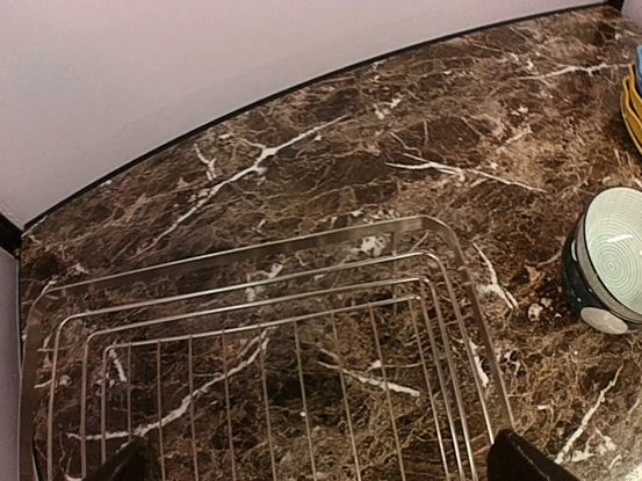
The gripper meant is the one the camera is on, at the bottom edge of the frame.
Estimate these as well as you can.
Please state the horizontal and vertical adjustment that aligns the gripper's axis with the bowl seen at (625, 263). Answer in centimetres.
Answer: It's 25.1 centimetres right and 2.8 centimetres down in the gripper's frame.
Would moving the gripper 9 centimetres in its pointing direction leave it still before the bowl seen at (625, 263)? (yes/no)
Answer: yes
